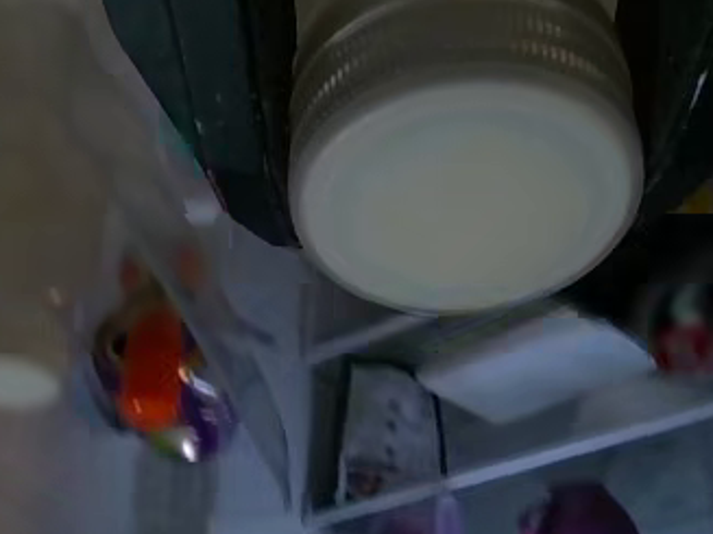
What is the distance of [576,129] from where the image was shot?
8.0 centimetres

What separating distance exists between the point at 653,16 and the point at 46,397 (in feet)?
0.978

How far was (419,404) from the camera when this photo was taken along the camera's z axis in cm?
96.5

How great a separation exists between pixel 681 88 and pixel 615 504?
78.7 cm

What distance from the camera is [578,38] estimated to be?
3.14 inches

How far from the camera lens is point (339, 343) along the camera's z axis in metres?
0.936

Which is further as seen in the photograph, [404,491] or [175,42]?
[404,491]

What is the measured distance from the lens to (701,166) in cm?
8.6

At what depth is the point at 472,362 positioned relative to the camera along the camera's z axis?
34.89 inches

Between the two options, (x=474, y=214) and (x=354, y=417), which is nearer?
(x=474, y=214)

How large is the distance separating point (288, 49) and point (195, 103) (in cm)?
1.3

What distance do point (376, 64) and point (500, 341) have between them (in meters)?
0.801

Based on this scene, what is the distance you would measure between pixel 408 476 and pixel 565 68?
873 millimetres

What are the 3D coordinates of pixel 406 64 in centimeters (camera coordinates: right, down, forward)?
(0.4, -1.8, 7.6)

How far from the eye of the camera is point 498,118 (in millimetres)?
78

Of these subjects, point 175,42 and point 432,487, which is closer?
point 175,42

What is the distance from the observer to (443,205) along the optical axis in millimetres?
87

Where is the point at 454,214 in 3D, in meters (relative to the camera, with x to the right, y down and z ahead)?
(0.010, -0.005, 0.089)

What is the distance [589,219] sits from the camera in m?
0.089

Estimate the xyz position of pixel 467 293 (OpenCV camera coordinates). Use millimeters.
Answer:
(13, 3, 102)
